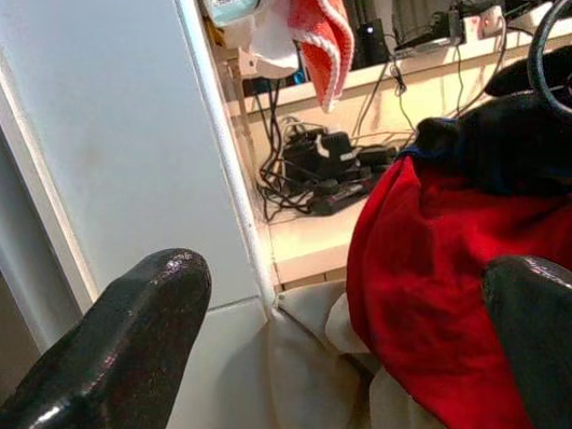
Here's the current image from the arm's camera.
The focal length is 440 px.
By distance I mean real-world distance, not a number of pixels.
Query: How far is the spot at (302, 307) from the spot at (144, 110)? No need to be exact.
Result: 19 cm
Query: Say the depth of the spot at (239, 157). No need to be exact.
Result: 39 cm
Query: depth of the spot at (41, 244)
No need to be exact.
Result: 35 cm
